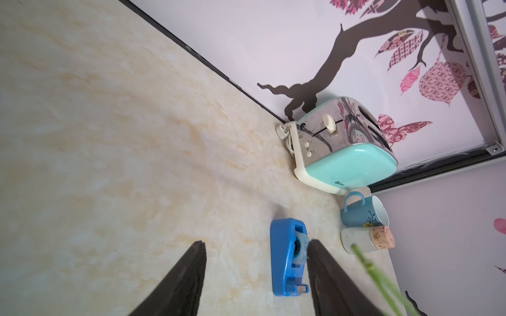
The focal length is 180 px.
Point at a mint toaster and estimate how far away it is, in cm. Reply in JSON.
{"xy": [338, 145], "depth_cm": 39.9}
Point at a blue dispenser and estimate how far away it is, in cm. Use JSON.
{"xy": [287, 247], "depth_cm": 31.2}
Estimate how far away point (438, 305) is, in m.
0.573
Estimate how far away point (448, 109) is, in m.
0.539
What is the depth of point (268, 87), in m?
0.517
